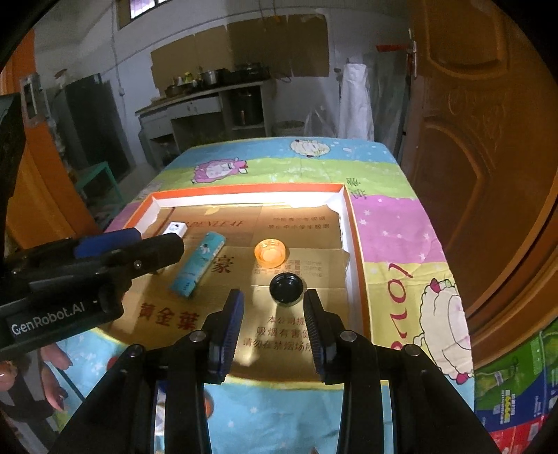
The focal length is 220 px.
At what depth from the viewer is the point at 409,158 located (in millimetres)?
833

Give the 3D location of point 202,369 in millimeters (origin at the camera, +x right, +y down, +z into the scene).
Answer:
(-27, 48, 65)

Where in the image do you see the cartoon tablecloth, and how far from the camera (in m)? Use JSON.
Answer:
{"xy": [394, 227], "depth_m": 0.248}

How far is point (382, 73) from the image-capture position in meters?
1.199

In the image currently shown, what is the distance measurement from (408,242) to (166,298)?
0.939ft

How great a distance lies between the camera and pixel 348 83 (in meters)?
1.007

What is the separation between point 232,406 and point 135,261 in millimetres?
129

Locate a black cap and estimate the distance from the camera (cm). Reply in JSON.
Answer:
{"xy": [286, 288], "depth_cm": 18.6}

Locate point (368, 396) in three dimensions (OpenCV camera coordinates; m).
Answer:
(0.027, 0.045, 0.045)

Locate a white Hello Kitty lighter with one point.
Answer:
(175, 228)

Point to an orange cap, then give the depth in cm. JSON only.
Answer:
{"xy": [269, 253], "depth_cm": 21.7}

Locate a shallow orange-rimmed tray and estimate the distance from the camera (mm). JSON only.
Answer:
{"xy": [349, 217], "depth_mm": 230}

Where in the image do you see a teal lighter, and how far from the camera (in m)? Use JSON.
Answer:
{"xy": [198, 264], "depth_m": 0.212}

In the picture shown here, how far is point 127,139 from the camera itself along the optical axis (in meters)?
2.134

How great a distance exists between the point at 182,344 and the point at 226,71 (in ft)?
6.406

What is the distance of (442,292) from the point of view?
0.173 m

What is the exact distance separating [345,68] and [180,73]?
1666 mm

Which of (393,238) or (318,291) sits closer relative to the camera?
(318,291)

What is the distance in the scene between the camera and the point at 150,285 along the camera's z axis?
214 mm

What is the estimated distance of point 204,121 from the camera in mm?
1625

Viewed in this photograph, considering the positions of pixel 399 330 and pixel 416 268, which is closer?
pixel 399 330

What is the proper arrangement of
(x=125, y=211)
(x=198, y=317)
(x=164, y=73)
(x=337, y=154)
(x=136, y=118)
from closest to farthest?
(x=198, y=317), (x=125, y=211), (x=337, y=154), (x=164, y=73), (x=136, y=118)

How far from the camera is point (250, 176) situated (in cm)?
36.4
